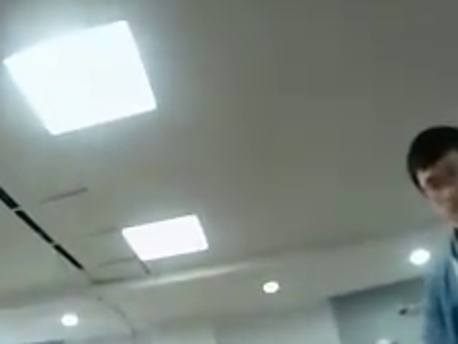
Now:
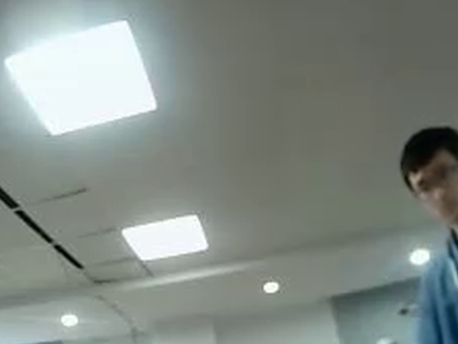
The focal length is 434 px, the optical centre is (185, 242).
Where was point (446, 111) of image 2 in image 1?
[446, 111]
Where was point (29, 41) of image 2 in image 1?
[29, 42]
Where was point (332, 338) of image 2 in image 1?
[331, 338]
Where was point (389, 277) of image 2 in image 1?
[389, 277]
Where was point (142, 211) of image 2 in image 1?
[141, 212]
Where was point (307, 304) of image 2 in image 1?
[307, 304]
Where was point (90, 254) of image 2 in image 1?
[90, 255]
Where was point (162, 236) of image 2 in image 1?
[162, 236]
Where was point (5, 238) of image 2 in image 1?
[4, 238]
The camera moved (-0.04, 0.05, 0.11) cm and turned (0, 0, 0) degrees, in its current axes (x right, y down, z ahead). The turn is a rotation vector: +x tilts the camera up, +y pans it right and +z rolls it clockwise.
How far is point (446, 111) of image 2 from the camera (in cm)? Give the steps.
Match in image 1: (446, 111)
Lens distortion: too large to triangulate
Depth: about 242.7 cm
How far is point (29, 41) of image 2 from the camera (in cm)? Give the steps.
Match in image 1: (29, 42)
Lens distortion: too large to triangulate
Depth: about 165.7 cm
